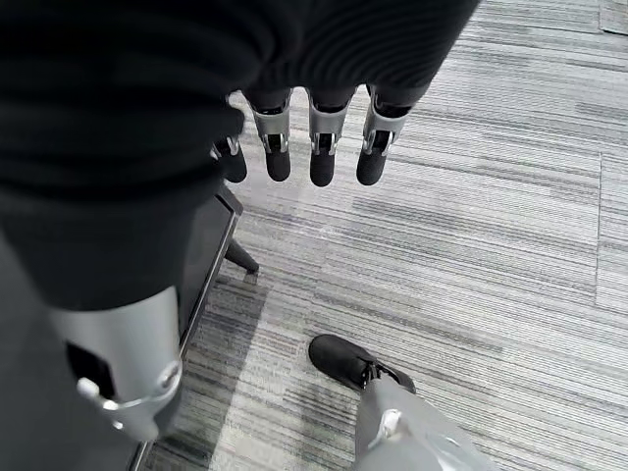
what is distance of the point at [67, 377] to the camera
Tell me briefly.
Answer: It's 21.5 cm away.
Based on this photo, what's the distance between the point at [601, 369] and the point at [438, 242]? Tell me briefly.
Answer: 31.3 cm
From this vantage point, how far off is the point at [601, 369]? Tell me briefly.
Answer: The camera is 48.2 cm from the point at [601, 369].
